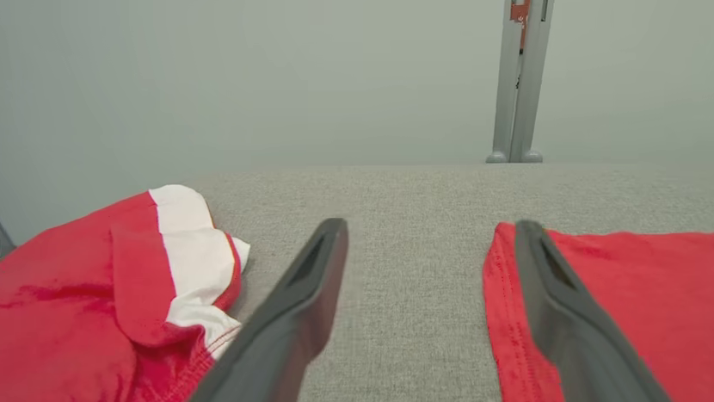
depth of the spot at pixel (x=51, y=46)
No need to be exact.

28 in

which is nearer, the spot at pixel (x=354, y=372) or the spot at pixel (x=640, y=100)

the spot at pixel (x=354, y=372)

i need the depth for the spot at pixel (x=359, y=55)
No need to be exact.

27 in

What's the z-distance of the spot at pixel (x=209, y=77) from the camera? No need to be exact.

29 in

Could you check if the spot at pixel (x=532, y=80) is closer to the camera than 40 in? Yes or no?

yes

